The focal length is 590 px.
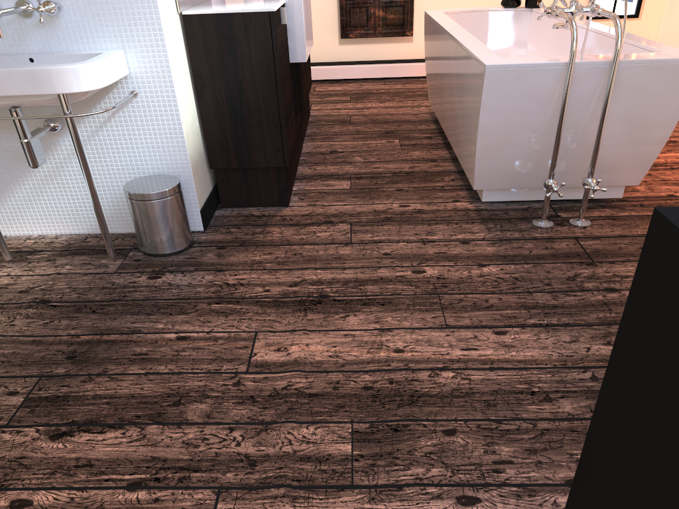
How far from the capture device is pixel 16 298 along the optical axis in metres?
2.12

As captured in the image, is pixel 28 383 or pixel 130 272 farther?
pixel 130 272

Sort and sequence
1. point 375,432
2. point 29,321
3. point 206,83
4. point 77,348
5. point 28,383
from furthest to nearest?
point 206,83 > point 29,321 > point 77,348 > point 28,383 > point 375,432

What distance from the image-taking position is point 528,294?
202 centimetres

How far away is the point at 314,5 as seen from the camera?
5.24 m

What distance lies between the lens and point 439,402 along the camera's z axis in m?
1.57

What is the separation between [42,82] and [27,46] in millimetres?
392

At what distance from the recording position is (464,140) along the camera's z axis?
2.73 m

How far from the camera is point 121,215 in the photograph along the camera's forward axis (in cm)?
254

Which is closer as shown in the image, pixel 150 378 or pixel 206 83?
pixel 150 378

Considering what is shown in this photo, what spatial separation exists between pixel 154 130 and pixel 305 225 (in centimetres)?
73

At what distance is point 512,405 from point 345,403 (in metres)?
0.44

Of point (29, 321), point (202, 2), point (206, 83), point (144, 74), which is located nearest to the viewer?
point (29, 321)

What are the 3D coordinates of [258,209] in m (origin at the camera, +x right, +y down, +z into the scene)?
(-0.38, -0.32, 2.76)

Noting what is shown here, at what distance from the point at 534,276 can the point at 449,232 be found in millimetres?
456

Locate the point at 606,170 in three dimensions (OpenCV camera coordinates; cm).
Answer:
(115, -46, 254)

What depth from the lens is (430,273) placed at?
2.17 meters

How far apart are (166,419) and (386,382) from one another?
60 centimetres

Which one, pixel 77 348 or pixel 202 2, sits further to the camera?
pixel 202 2

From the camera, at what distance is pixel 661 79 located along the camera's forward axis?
7.27 ft

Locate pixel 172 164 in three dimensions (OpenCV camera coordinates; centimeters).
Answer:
(-68, -46, 240)

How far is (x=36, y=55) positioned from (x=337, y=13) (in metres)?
3.67

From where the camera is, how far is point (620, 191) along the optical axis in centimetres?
265
